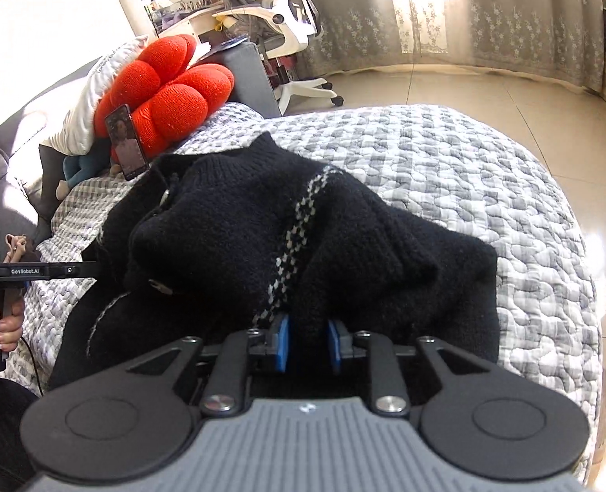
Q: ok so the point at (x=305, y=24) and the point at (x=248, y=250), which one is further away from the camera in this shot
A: the point at (x=305, y=24)
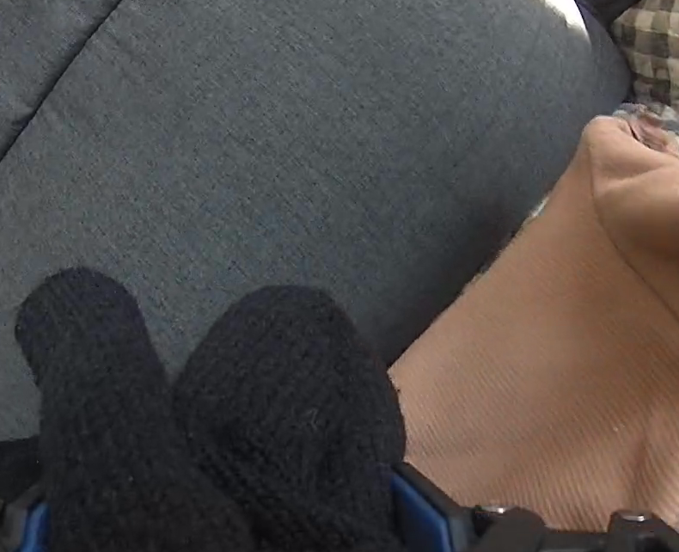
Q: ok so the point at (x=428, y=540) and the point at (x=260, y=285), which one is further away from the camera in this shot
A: the point at (x=260, y=285)
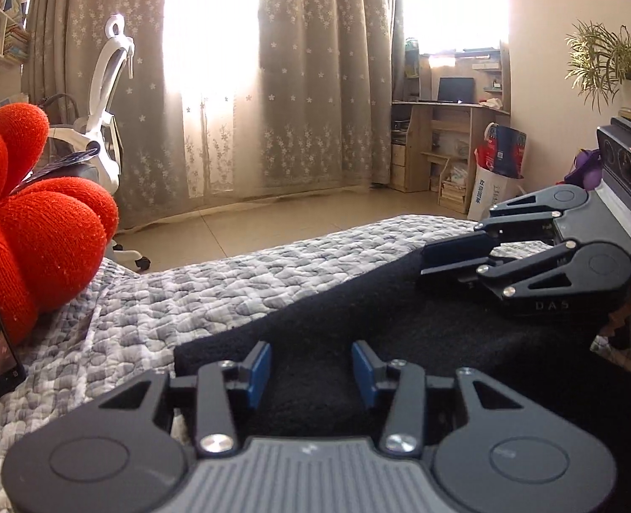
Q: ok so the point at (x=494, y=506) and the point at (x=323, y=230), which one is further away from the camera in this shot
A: the point at (x=323, y=230)
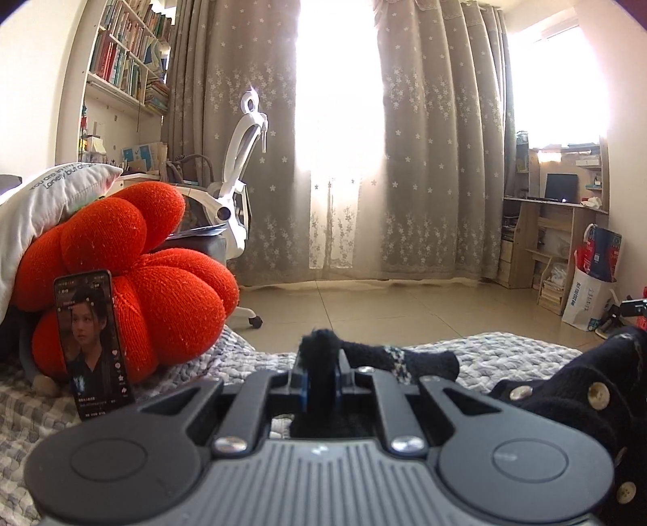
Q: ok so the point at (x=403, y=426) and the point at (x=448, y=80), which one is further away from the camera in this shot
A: the point at (x=448, y=80)
